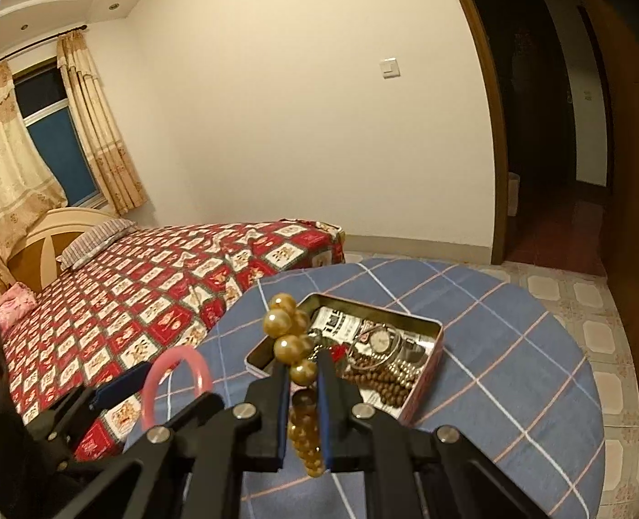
I want the one farther from the camera, the surface at (146,372) or the open tin at pixel (421,325).
[1] the open tin at pixel (421,325)
[2] the surface at (146,372)
1
Between the surface at (200,228) and the open tin at pixel (421,325), what's the distance?
[1] 0.632 m
[2] 1.025 m
2
closer one? the surface at (246,494) / the surface at (444,223)
[1] the surface at (246,494)
[2] the surface at (444,223)
1
How far away does the surface at (232,436) sit from the point where this was shot?
[1] 0.040 m
[2] 0.084 m
[3] 0.058 m
3
How far is the surface at (396,160) from the surface at (146,372)?
[1] 1.410 m
[2] 0.294 m
[3] 0.644 m
1
